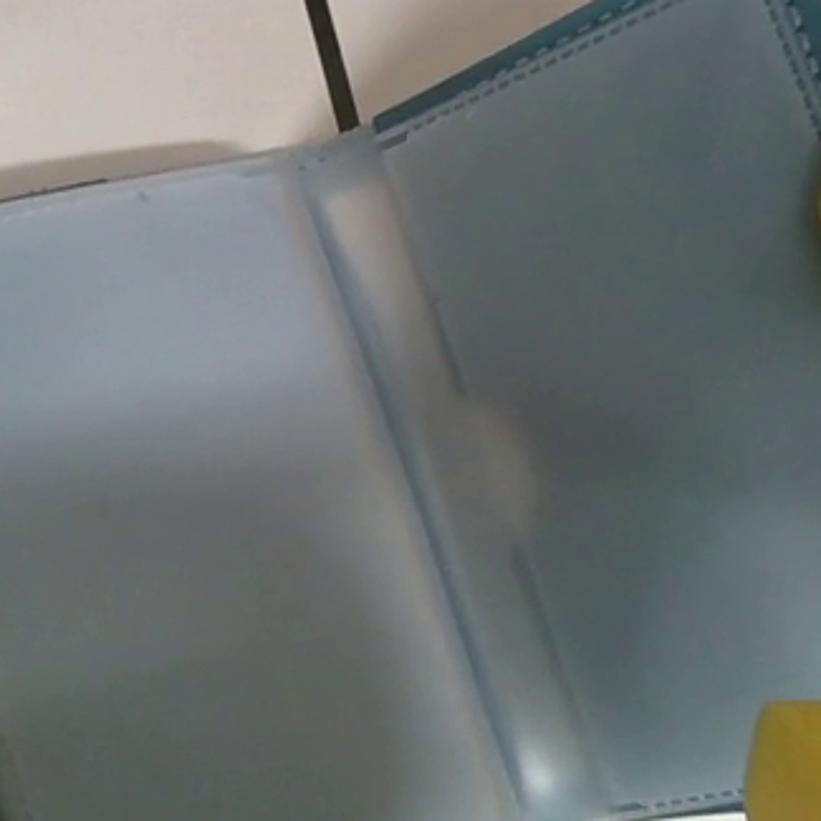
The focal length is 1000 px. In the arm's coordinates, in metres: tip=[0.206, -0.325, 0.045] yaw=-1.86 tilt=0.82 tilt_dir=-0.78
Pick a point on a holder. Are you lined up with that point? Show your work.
Holder: at (175, 529)
Where the gripper would land if lowered straight down: (275, 726)
Gap right in the picture: about -0.012 m
Gap up in the picture: about 0.022 m
Picture right, in the arm's axes = (cos(yaw), sin(yaw)) = (cos(-1.86), sin(-1.86)) = (-0.285, -0.958)
Picture up, in the arm's axes = (-sin(yaw), cos(yaw)) = (0.958, -0.285)
Move = gap right * picture right + gap up * picture up = -0.012 * (-0.285, -0.958) + 0.022 * (0.958, -0.285) = (0.024, 0.005) m
New position = tip + move = (0.206, -0.325) + (0.024, 0.005) = (0.230, -0.320) m
Length of the move = sqrt(0.024^2 + 0.005^2) = 0.025 m
Lined up (within 0.02 m)? 0.025 >= 0.02, so no
